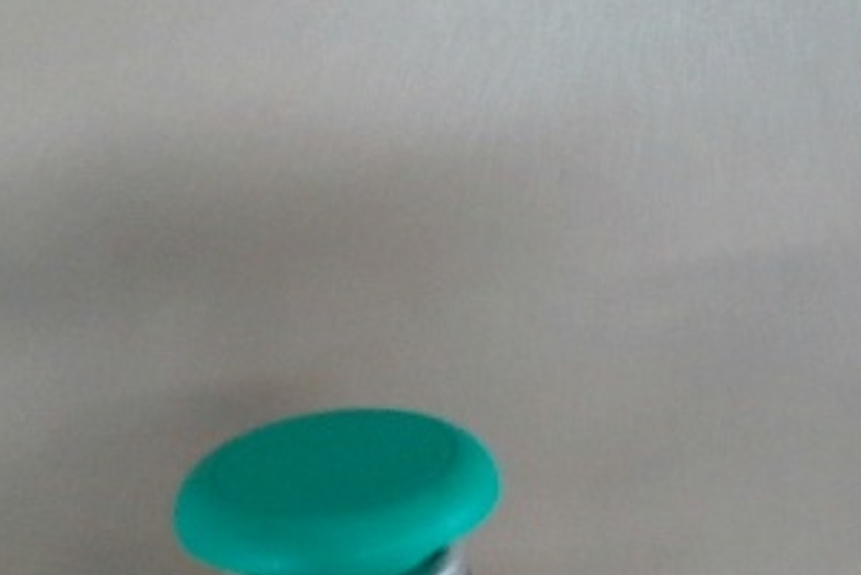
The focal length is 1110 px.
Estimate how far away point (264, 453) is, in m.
0.14
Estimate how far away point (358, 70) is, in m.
0.21
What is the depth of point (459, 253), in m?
0.22
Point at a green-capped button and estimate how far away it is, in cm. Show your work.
Location: (327, 504)
Opposite edges: (175, 509), (493, 509)
Span in the image = 493 - 175 = 318 px
Actual span: about 3.7 cm
Distance from the camera = focal length * actual span / span in the image = 1110 * 3.7 / 318 = 12.9 cm
